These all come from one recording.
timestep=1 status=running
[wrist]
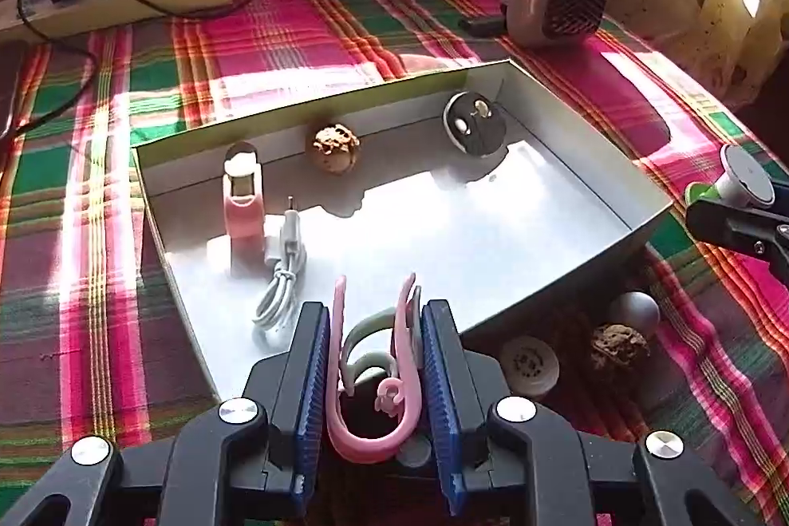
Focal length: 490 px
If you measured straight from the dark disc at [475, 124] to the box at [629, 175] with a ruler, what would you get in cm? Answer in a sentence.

The 3D distance between the dark disc at [475, 124] and the box at [629, 175] comes to 10cm.

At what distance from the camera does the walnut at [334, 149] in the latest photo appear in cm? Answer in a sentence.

Along the camera's viewing axis, the walnut at [334, 149] in the latest photo is 25cm out.

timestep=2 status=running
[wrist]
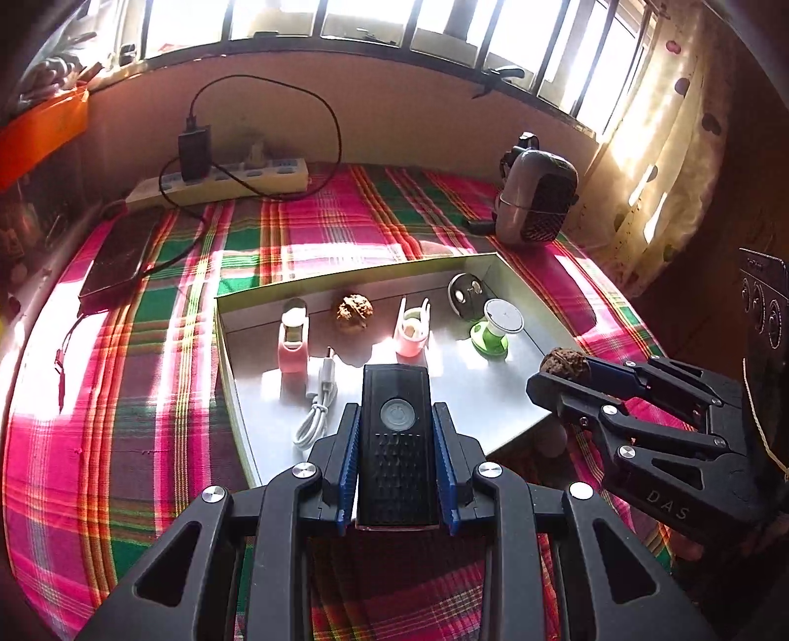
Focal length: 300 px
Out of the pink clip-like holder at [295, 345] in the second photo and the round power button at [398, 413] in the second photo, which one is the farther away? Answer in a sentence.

Checking the pink clip-like holder at [295, 345] in the second photo against the round power button at [398, 413] in the second photo, the farther from the camera turns out to be the pink clip-like holder.

